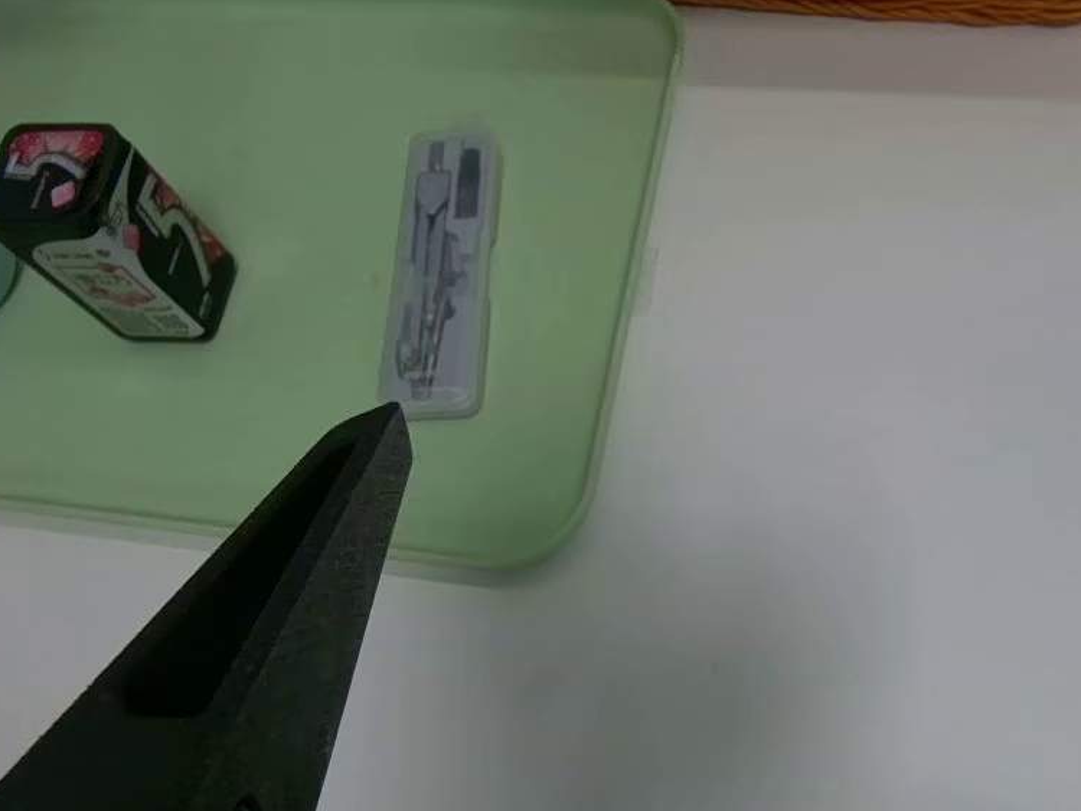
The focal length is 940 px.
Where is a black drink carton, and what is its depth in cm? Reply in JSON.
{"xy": [108, 236], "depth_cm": 30.4}
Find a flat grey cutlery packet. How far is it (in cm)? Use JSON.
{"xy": [443, 274], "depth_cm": 35.5}
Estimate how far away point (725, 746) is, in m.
0.293
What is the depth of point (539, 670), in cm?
30.7
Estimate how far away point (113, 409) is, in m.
0.361
